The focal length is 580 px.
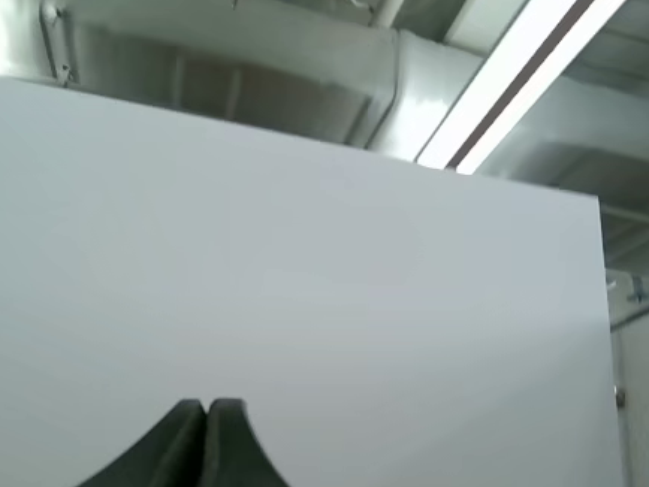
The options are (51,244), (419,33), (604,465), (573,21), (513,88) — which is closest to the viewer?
(51,244)

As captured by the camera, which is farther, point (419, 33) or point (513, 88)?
point (419, 33)

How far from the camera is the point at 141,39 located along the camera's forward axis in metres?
2.332

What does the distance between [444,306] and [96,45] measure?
2279 millimetres

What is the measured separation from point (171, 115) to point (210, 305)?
21.2 cm

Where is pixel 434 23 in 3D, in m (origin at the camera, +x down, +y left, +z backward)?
(-0.939, -0.463, -2.549)

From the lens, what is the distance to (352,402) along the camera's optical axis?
0.523 meters

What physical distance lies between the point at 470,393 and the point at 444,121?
1.880 meters

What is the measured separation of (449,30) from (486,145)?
22.63 inches

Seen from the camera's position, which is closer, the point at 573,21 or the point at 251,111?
the point at 573,21

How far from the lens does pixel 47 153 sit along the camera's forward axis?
54.7cm

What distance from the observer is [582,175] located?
2.771m

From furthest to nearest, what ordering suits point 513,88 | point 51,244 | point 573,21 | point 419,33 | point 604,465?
point 419,33 > point 513,88 > point 573,21 > point 604,465 > point 51,244

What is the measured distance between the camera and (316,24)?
250.7 cm

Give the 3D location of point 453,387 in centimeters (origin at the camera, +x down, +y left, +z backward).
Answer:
(13.8, -12.2, -55.8)

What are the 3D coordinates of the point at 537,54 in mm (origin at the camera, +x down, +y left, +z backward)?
(-648, -726, -2072)

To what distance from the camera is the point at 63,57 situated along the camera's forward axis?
2.463 meters

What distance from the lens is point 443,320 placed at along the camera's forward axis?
58.5 centimetres

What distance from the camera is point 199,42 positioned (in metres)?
2.329

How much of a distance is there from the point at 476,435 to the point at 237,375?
230 mm

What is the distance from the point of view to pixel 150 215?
54.5 centimetres

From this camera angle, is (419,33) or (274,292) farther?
(419,33)

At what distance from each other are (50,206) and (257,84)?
81.14 inches
